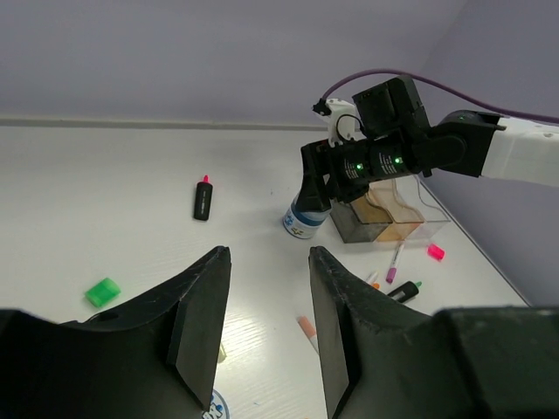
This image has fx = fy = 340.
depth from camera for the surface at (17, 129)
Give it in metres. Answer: Around 0.531 m
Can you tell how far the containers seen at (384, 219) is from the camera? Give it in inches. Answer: Around 24.8 in
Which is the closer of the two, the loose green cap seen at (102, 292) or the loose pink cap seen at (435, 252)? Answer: The loose green cap
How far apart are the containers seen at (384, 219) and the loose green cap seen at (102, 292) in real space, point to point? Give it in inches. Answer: Around 18.5 in
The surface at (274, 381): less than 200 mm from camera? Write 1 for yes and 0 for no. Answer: 0
